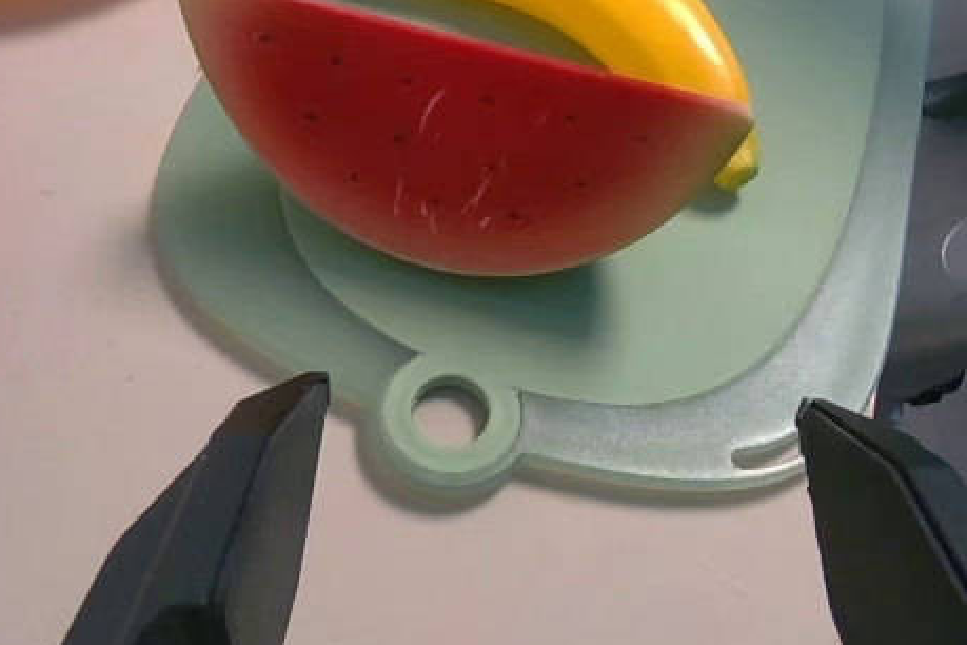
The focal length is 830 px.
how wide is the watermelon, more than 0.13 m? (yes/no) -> No.
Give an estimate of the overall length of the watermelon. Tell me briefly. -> Tip to tip, the watermelon measures about 0.104 m.
